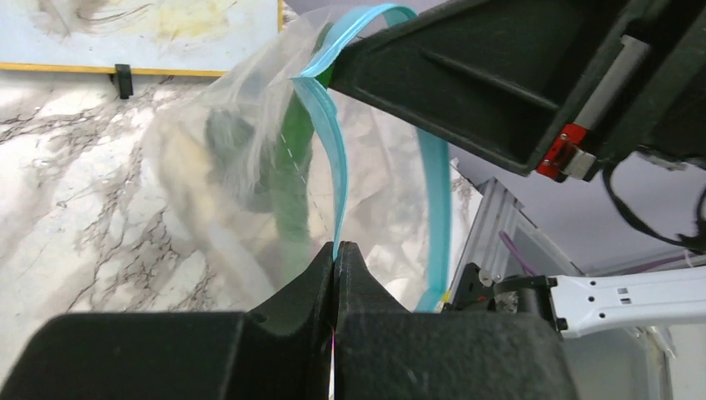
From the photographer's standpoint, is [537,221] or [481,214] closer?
[481,214]

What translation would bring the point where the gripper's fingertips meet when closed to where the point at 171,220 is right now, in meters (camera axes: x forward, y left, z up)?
(0.221, 0.184, 0.002)

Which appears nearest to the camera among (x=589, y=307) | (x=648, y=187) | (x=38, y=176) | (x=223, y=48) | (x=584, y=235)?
(x=38, y=176)

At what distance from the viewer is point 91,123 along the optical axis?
0.37 m

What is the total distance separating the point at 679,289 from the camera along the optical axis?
35.7 cm

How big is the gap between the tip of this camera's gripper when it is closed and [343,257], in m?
0.03

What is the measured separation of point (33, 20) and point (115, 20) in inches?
2.50

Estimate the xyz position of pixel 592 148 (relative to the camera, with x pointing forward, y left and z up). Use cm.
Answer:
(11.8, -7.8, 1.8)

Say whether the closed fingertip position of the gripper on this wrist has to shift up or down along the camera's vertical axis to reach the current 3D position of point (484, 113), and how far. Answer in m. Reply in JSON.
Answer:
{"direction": "up", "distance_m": 0.050}

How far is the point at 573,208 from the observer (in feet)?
2.23

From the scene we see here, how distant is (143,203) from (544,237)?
27.92 inches

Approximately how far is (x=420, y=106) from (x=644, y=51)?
6.7 cm

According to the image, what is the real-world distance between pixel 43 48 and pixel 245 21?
20.3 cm

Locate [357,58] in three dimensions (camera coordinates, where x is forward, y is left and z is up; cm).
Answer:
(12.0, 0.0, 4.9)

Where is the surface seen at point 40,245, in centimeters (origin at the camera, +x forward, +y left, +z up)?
(30.6, 27.1, -3.5)

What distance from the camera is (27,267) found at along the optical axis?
0.971 ft

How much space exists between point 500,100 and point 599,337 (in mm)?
773

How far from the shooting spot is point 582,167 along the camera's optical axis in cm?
11.9

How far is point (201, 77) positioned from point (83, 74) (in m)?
0.12

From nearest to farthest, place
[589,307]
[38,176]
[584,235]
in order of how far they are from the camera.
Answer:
[38,176] < [589,307] < [584,235]

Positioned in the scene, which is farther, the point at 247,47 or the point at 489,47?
the point at 247,47

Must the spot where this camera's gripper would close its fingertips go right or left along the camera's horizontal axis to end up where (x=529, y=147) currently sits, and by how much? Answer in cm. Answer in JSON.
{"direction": "right", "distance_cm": 6.6}

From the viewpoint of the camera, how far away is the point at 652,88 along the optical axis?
0.340 feet

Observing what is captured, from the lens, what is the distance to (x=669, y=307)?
1.164ft

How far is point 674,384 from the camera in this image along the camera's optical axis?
76.6cm

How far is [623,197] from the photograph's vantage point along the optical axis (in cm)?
61.6
